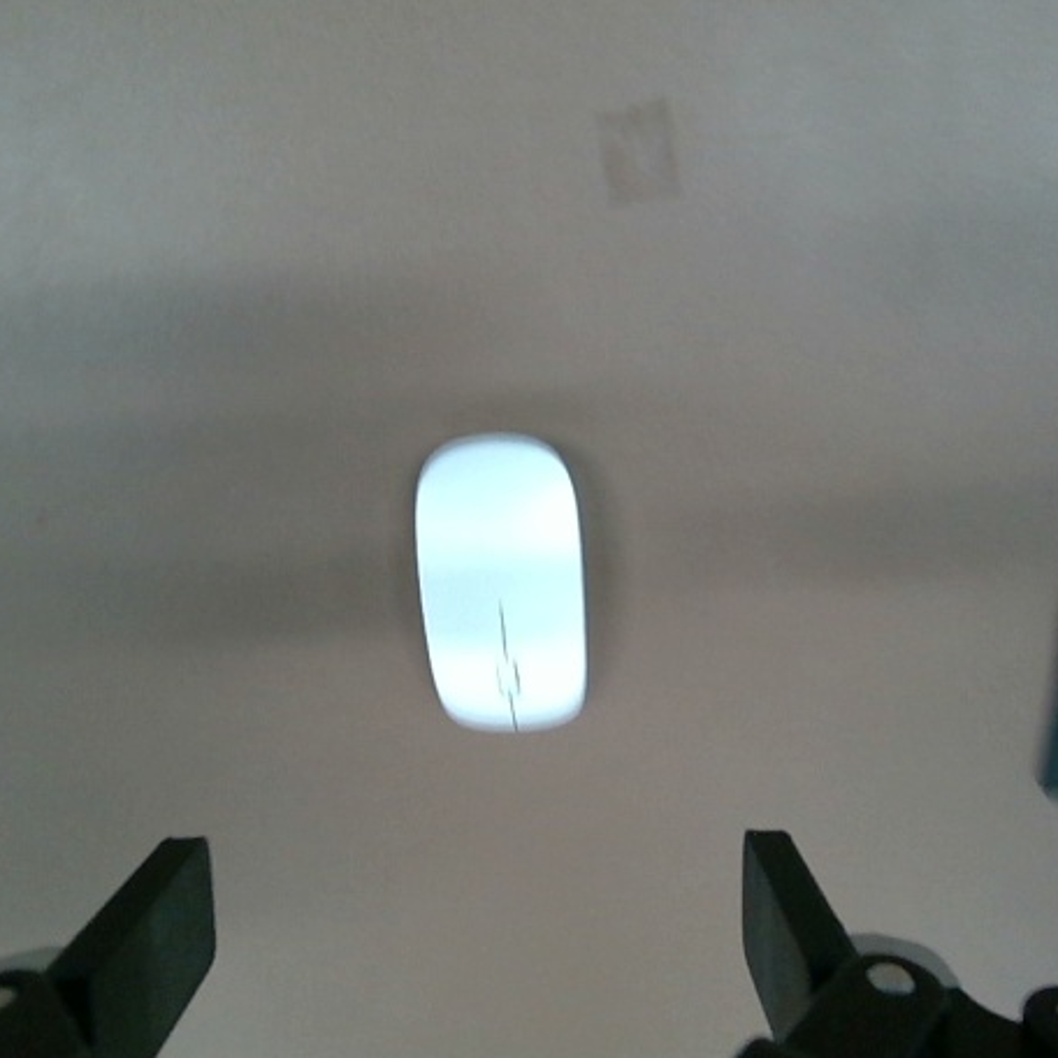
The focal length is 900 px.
[INFO] object width the mouse: 59 millimeters
[INFO] the mouse depth (from camera): 323 millimeters
